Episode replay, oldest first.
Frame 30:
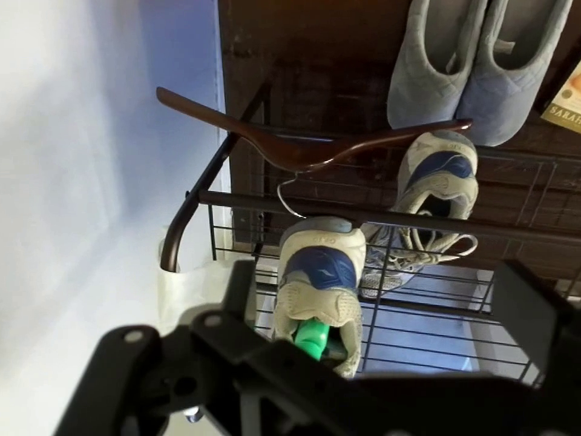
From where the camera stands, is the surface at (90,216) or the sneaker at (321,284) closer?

The sneaker at (321,284)

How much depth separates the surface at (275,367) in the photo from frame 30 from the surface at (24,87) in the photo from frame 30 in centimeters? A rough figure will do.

Approx. 52 centimetres

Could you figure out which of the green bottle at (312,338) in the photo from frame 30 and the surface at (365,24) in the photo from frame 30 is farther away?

The surface at (365,24) in the photo from frame 30

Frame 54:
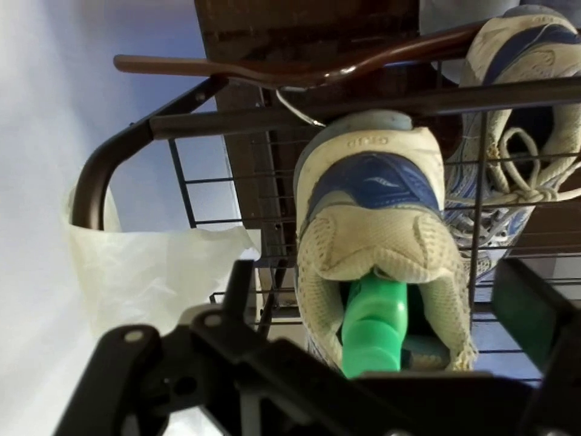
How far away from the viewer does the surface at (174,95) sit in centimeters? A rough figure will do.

Approx. 98 centimetres

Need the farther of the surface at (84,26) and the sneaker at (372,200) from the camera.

The surface at (84,26)

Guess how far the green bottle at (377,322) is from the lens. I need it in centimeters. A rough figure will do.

Approx. 18 centimetres

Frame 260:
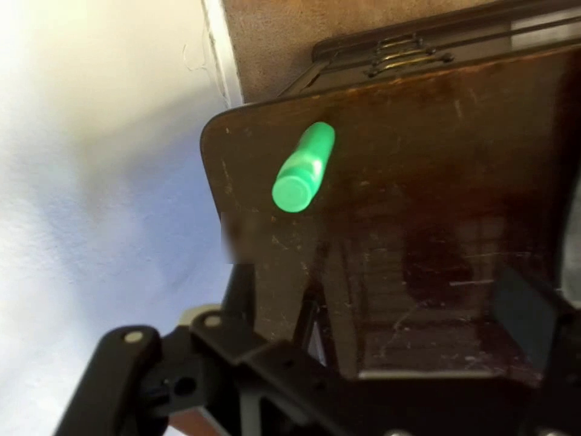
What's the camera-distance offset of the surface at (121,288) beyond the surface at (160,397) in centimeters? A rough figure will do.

Approx. 51 centimetres

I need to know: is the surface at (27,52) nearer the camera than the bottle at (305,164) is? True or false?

False

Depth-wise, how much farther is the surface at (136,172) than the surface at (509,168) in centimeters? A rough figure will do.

Approx. 37 centimetres

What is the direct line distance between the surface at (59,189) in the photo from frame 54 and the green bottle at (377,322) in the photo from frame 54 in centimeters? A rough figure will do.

Approx. 59 centimetres

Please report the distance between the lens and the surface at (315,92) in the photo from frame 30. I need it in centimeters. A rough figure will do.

Approx. 69 centimetres

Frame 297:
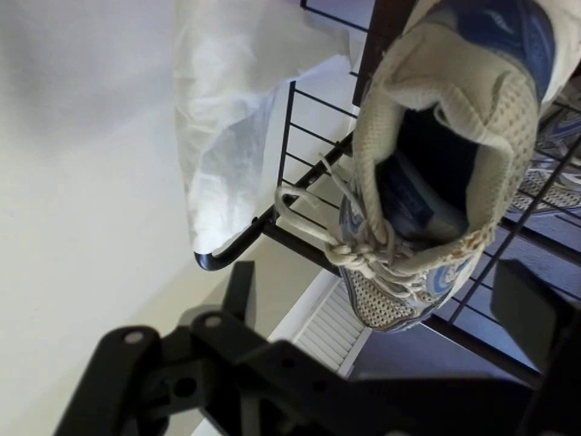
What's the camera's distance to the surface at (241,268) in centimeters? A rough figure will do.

Approx. 15 centimetres

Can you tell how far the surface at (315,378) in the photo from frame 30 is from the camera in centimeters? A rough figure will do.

Approx. 9 centimetres

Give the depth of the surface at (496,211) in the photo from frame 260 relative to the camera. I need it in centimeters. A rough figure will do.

Approx. 33 centimetres

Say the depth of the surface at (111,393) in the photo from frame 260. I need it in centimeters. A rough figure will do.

Approx. 9 centimetres

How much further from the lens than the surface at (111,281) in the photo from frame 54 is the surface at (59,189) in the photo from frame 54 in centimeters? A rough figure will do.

Approx. 42 centimetres

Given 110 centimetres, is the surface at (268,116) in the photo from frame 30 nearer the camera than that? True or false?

True

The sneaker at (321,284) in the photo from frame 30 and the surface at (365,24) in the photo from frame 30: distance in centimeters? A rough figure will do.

Approx. 42 centimetres

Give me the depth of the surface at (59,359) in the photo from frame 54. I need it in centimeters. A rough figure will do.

Approx. 62 centimetres

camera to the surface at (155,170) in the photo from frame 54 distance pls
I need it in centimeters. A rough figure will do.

Approx. 90 centimetres

